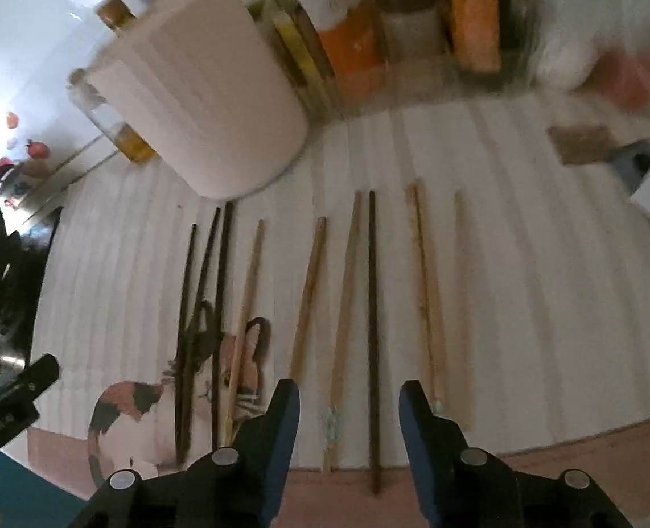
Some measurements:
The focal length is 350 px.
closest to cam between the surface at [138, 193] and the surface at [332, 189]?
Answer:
surface at [332, 189]
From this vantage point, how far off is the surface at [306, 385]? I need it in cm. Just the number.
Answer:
26.2
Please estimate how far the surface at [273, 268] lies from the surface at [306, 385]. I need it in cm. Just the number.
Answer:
10.7
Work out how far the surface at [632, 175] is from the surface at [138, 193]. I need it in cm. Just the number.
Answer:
59.0
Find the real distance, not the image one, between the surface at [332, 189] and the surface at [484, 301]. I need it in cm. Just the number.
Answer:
16.9
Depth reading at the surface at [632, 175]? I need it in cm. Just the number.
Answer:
22.9
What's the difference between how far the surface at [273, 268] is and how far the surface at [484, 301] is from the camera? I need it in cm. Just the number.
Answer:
7.1
